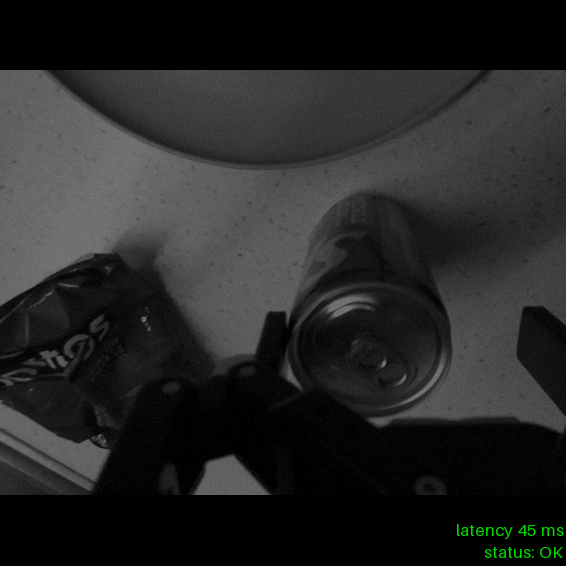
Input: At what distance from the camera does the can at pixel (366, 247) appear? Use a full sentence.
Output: The camera sees the can at pixel (366, 247) at a depth of 15.4 centimeters.
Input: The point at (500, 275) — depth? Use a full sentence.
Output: Relative to the camera, the point at (500, 275) sits at a depth of 22.7 centimeters.
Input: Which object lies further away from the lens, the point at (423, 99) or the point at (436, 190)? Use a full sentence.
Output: Of the pair the point at (423, 99) and the point at (436, 190), the one farther out is the point at (436, 190).
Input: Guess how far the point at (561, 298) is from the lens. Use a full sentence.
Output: From the viewpoint of this photo, the point at (561, 298) is 22.7 centimeters away.
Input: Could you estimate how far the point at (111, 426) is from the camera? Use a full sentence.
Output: The distance between the lens and the point at (111, 426) is 28.7 centimeters.
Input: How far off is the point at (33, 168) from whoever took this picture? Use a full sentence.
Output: From the look of it, the point at (33, 168) is 25.0 centimeters from the camera.
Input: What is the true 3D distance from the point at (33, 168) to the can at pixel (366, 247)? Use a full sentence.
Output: Measured point to point, the point at (33, 168) and the can at pixel (366, 247) are 19.9 centimeters apart.
